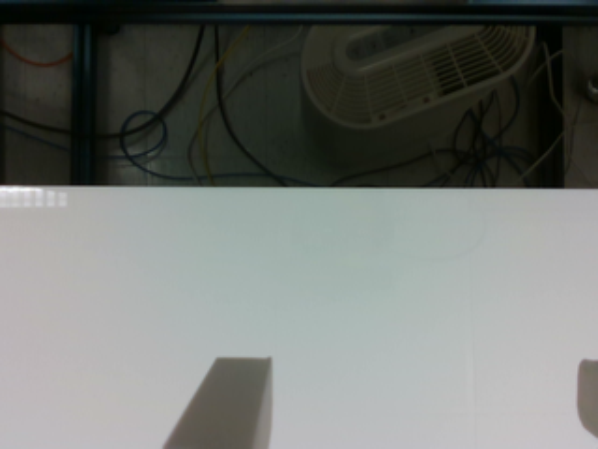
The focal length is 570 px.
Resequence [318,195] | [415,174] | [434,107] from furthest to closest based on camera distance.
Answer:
[415,174]
[434,107]
[318,195]

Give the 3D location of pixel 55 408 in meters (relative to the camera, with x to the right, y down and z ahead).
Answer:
(-0.187, 0.141, 0.442)

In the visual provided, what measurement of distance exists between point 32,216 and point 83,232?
0.04 metres

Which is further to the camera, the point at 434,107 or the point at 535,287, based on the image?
the point at 434,107

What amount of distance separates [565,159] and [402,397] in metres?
1.21

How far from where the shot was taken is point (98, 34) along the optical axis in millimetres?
1513

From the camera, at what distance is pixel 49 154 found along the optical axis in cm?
148.4

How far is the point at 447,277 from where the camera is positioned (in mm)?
457

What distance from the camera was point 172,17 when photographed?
1.768 feet

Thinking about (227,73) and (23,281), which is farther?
(227,73)

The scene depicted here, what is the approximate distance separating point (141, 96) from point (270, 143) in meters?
0.36

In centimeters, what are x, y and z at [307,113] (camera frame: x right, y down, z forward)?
(1.4, -22.1, 114.9)

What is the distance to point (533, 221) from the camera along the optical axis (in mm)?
467

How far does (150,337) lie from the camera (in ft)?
1.46

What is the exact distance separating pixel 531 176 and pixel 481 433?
3.815 feet

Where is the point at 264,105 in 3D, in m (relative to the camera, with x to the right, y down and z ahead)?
(-0.093, -0.307, 1.495)

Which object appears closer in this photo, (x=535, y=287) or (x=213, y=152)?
(x=535, y=287)

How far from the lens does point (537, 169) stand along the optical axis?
1476mm

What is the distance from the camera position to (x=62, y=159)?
1484 millimetres

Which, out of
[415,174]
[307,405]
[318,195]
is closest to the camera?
[307,405]

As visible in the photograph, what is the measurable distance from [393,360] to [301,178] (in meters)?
1.06

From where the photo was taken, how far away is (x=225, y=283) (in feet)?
1.49

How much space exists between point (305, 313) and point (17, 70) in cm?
136.5
